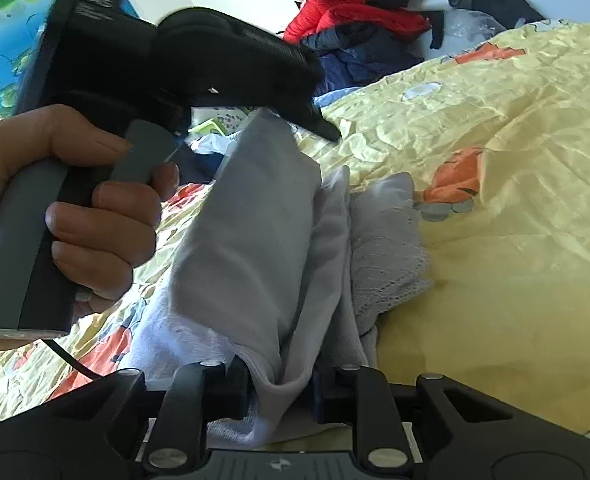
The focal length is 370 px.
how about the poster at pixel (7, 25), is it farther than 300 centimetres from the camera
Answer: Nope
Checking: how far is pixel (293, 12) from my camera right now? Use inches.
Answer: Maybe 84.3 inches.
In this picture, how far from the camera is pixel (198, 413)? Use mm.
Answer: Maybe 69 millimetres.
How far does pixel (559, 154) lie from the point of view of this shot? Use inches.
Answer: Roughly 8.1 inches from the viewpoint.
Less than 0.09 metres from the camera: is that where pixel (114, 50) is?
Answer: Nope
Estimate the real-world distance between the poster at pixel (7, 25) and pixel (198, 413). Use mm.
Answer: Close to 2796 millimetres.
